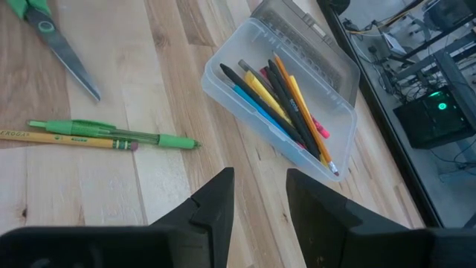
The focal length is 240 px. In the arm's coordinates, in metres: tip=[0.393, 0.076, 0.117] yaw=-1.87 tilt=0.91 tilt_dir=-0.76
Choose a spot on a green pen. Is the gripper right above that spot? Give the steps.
Green pen: at (111, 132)
Going straight down, the gripper lands at: (174, 210)
Gap right in the image ≈ -0.064 m
Gap up in the image ≈ 0.060 m
Image right, in the arm's axes = (cos(yaw), sin(yaw)) = (cos(-1.87), sin(-1.87)) = (-0.295, -0.956)
Image up, in the arm's axes = (-sin(yaw), cos(yaw)) = (0.956, -0.295)
Move = gap right × image right + gap up × image up = -0.064 × (-0.295, -0.956) + 0.060 × (0.956, -0.295) = (0.076, 0.043) m
New position = tip + move = (0.393, 0.076) + (0.076, 0.043) = (0.469, 0.119) m
Distance to move = √(0.076² + 0.043²) = 0.087 m
Lined up (within 0.02 m)? 0.087 ≥ 0.02, so no
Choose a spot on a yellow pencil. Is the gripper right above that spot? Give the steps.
Yellow pencil: at (67, 138)
Going straight down, the gripper lands at: (174, 210)
Gap right in the image ≈ -0.094 m
Gap up in the image ≈ 0.048 m
Image right, in the arm's axes = (cos(yaw), sin(yaw)) = (cos(-1.87), sin(-1.87)) = (-0.295, -0.956)
Image up, in the arm's axes = (-sin(yaw), cos(yaw)) = (0.956, -0.295)
Move = gap right × image right + gap up × image up = -0.094 × (-0.295, -0.956) + 0.048 × (0.956, -0.295) = (0.074, 0.076) m
New position = tip + move = (0.393, 0.076) + (0.074, 0.076) = (0.467, 0.152) m
Distance to move = √(0.074² + 0.076²) = 0.106 m
Lined up (within 0.02 m)? 0.106 ≥ 0.02, so no
